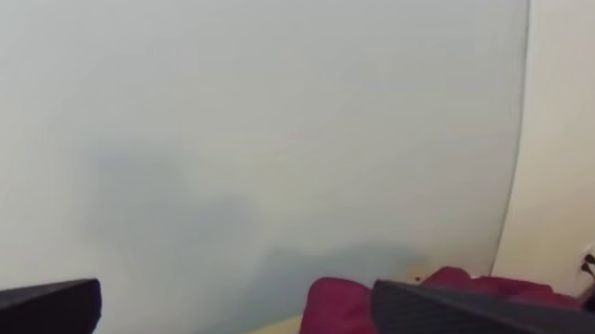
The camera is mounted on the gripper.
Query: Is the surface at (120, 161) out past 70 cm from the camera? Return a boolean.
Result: False
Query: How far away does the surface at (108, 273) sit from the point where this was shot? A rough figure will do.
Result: 46 cm.
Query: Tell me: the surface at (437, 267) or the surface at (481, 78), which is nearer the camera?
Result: The surface at (481, 78).
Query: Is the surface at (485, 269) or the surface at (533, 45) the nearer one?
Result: The surface at (533, 45).
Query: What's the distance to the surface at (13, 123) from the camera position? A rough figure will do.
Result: 35 cm.
